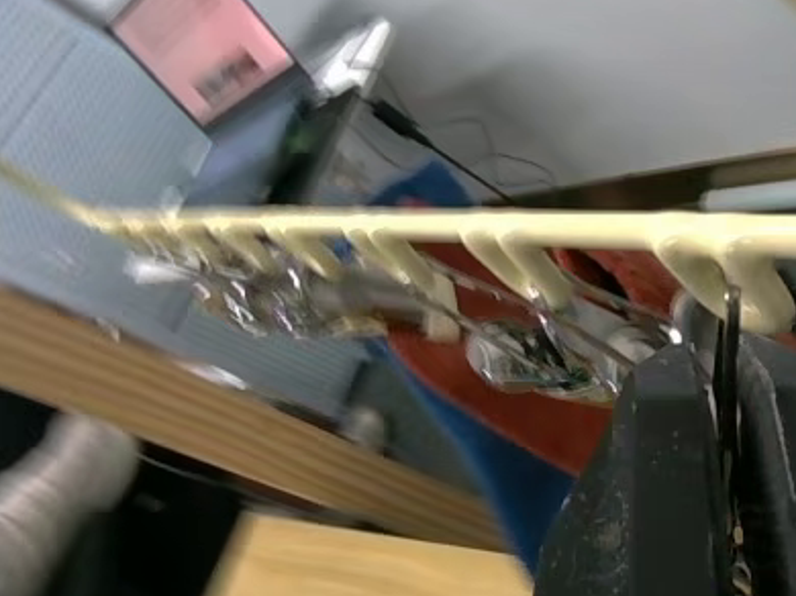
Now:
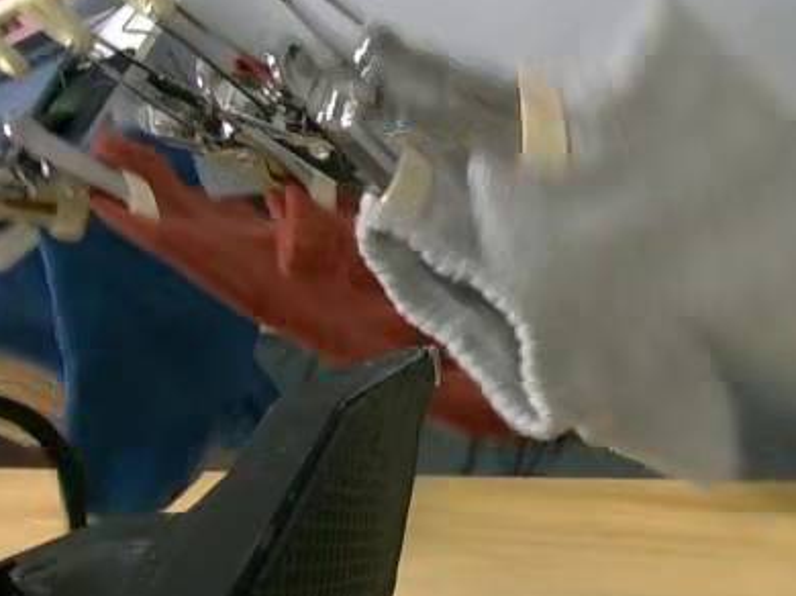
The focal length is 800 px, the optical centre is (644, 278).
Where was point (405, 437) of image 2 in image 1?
on the gripper
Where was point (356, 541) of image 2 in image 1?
on the gripper
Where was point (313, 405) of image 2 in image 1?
on the gripper
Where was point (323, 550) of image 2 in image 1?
on the gripper
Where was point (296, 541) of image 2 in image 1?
on the gripper
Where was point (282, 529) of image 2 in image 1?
on the gripper
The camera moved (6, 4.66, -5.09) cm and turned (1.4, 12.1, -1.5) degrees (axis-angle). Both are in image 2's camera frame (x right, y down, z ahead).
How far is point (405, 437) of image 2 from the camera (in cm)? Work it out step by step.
Same point in image 1: it moves with the camera, so can't triangulate
Estimated depth ~ 9.4 cm
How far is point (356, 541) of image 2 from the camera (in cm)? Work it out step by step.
Same point in image 1: it moves with the camera, so can't triangulate
Estimated depth ~ 7.5 cm
